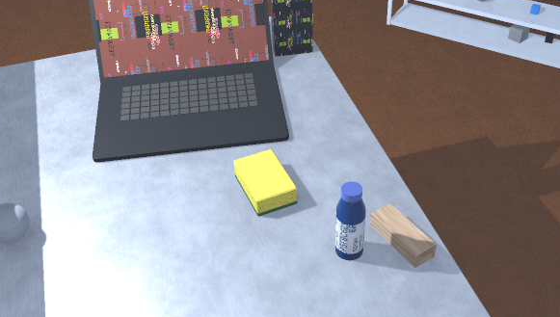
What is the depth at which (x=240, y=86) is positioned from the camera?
137.0 cm

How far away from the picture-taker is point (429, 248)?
1.017 m

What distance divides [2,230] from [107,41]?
0.494 m

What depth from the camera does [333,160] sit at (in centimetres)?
121.2

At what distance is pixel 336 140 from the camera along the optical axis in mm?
1253

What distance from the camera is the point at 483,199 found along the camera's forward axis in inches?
81.93

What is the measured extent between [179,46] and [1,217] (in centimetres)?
52.7

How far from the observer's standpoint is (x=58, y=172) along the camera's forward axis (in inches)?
47.87

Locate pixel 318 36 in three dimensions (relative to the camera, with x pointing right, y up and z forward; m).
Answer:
(0.158, 0.501, 2.816)

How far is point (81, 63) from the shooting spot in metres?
1.481

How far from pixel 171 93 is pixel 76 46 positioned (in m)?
1.634

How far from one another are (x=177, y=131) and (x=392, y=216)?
1.443 ft

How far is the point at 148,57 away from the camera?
1.402 meters

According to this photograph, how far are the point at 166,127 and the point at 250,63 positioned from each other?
249mm

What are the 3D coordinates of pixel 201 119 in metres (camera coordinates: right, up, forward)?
(-0.147, 0.073, 1.295)

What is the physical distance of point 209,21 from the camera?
1.403 meters

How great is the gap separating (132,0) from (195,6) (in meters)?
0.126

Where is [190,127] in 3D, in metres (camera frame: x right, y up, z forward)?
(-0.167, 0.058, 1.279)
